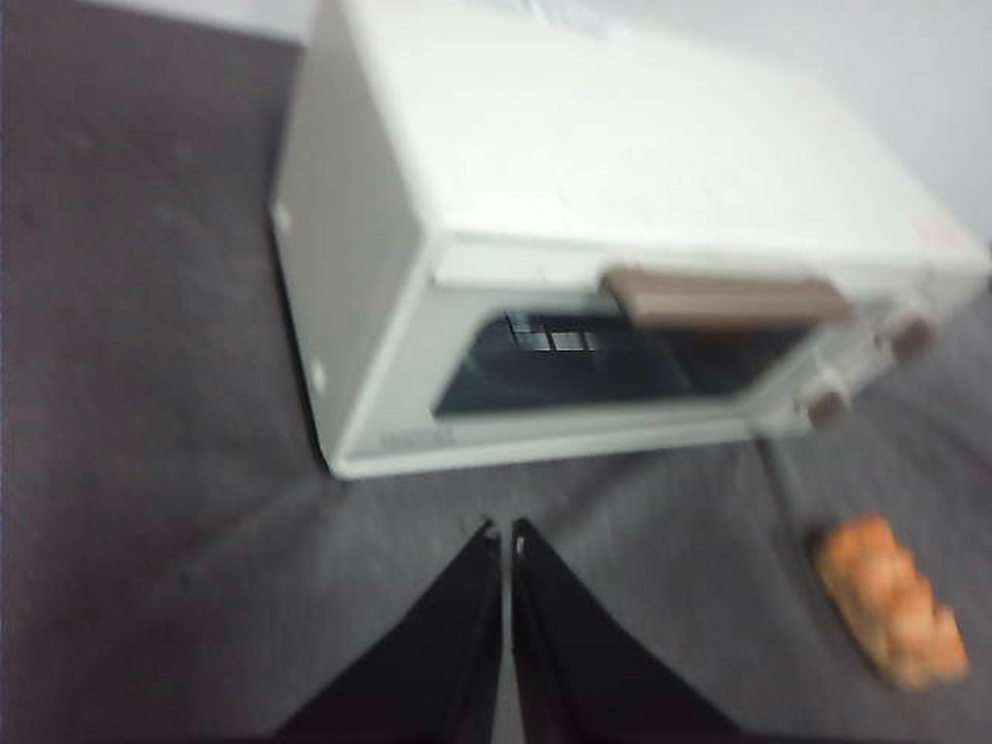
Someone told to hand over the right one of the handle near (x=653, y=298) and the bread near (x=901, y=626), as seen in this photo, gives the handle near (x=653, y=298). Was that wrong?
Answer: yes
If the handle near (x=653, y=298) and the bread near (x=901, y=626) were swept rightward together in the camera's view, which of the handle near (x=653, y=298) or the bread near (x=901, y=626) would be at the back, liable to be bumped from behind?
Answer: the handle
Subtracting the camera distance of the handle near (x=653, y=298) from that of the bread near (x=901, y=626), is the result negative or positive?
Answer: positive
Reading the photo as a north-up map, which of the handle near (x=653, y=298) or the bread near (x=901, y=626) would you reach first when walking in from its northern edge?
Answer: the handle
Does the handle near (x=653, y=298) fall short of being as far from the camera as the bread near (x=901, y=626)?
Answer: yes
